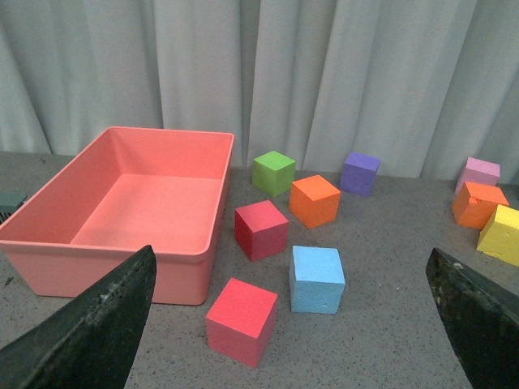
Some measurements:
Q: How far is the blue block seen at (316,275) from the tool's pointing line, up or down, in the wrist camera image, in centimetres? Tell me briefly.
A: About 20.3 centimeters down.
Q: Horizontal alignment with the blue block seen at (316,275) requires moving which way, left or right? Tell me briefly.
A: right
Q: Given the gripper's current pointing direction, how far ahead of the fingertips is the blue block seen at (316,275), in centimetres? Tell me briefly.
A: 21.3 centimeters forward.
